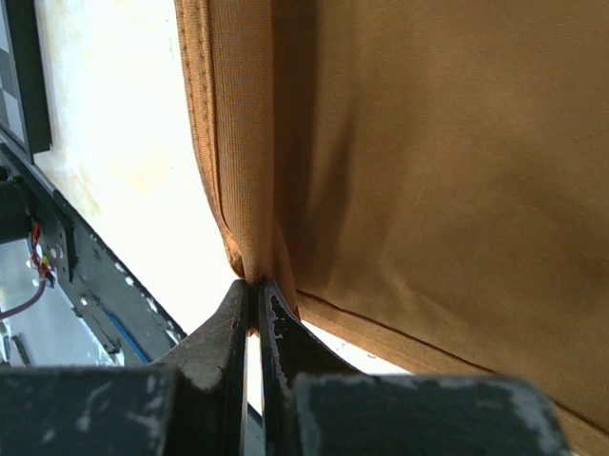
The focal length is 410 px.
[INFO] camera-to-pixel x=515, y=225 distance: 11.7 cm
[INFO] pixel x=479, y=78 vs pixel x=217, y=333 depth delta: 2.1 cm
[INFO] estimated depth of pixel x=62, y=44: 27.3 cm
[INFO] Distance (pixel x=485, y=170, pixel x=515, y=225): 1.7 cm
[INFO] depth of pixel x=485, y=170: 11.8 cm
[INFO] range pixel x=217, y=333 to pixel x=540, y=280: 8.8 cm
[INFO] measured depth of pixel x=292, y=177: 16.0 cm
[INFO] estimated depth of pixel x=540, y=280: 11.7 cm
